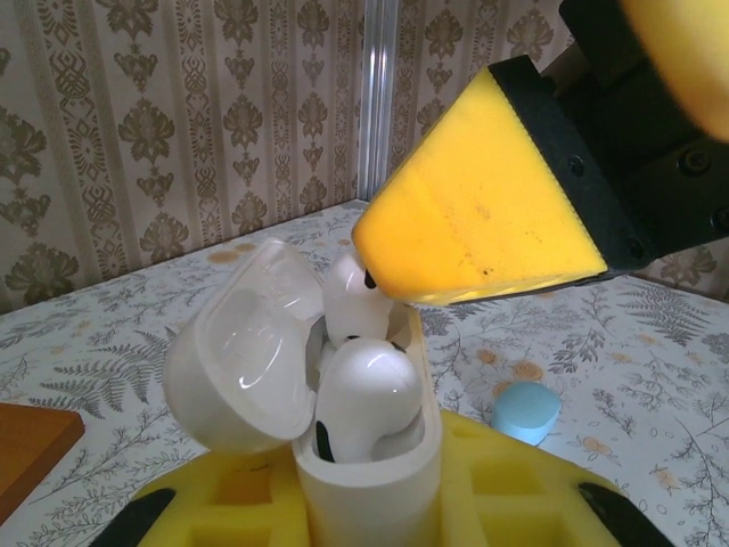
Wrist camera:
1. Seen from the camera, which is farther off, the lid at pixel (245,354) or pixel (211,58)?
Pixel (211,58).
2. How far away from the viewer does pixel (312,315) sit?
Approximately 8.7 centimeters.
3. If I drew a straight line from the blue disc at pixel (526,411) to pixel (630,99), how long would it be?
Approximately 26.9 centimeters.
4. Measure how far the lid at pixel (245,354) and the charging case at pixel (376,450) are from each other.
Approximately 2.2 centimeters.
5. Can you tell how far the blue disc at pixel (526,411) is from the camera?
Approximately 32.7 centimeters.
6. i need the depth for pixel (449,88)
Approximately 73.9 centimeters.
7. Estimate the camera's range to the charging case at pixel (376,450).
Approximately 6.0 centimeters.
